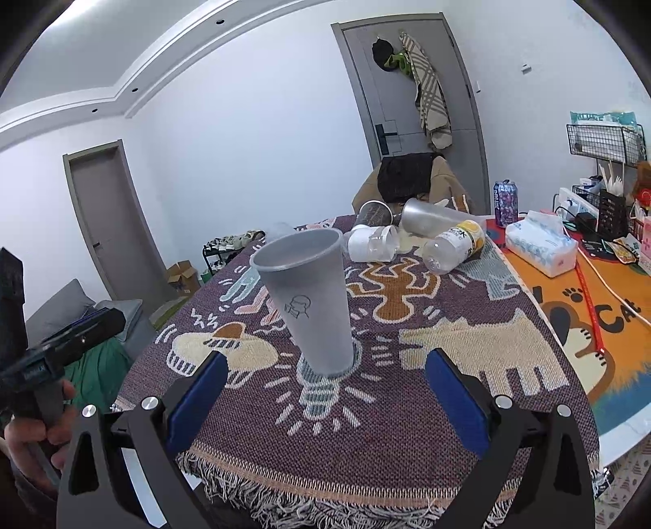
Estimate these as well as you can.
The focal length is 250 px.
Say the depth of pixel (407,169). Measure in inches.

40

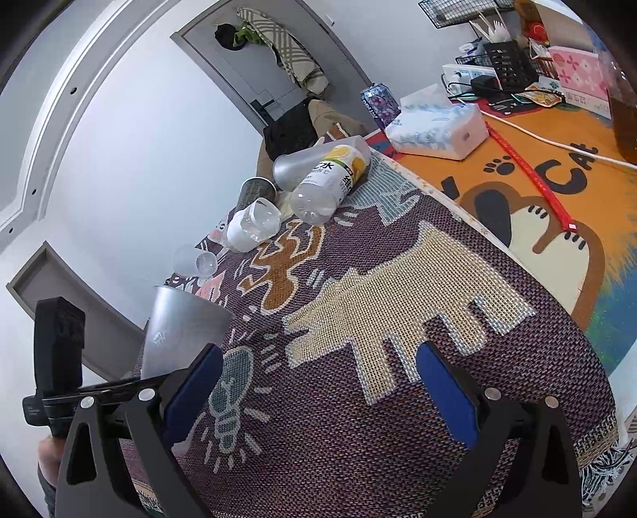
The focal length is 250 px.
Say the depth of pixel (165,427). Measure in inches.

2

